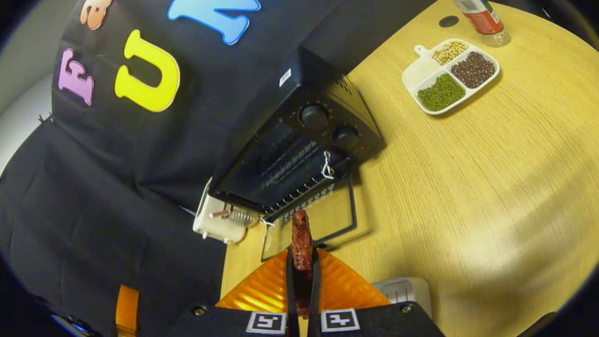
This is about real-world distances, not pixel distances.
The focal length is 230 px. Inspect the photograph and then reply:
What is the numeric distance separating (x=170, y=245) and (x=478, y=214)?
139.0 cm

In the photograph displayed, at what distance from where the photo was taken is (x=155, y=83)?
1.988 feet

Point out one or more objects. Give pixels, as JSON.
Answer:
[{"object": "wire rack", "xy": [298, 179]}, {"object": "kitchen-appliance table", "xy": [510, 170]}]

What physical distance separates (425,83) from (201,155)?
2.804ft

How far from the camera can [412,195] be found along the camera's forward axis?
26.4cm

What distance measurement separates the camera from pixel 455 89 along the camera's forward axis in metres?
0.238

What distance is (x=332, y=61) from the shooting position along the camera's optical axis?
0.544 metres

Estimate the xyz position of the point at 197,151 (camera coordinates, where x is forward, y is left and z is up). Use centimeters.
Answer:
(84.3, 42.0, 7.5)

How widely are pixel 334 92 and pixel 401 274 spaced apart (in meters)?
0.295

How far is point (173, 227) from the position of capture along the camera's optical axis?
118.0 centimetres

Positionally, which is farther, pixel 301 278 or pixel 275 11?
pixel 275 11

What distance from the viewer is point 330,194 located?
0.359 m

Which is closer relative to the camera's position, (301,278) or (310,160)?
(301,278)

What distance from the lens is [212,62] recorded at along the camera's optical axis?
1.833 feet

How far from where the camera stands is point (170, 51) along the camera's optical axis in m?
0.513

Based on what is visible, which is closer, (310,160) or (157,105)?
(310,160)

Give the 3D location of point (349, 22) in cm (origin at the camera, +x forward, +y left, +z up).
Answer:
(44.1, -13.1, 42.5)

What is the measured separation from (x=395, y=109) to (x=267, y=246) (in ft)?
1.310
